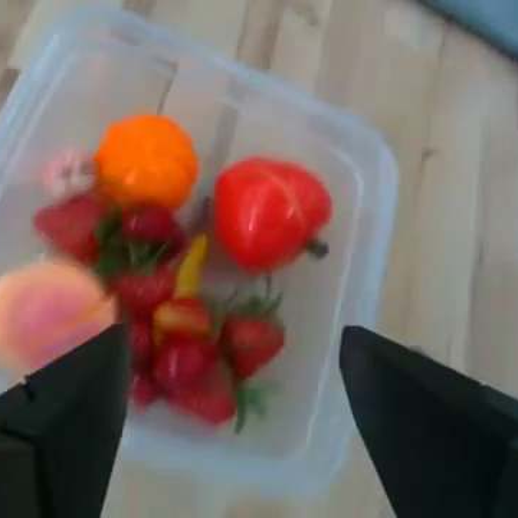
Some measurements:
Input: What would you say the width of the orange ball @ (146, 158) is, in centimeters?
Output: 5.0 centimeters
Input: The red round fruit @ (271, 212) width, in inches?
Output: 2.2 inches
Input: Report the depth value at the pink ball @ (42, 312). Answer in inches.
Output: 7.2 inches
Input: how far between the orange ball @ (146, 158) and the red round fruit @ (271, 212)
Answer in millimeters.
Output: 63 millimeters
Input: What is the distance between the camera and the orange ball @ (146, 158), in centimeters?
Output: 21.7 centimeters
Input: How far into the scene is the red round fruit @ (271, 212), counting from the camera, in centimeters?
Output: 21.4 centimeters
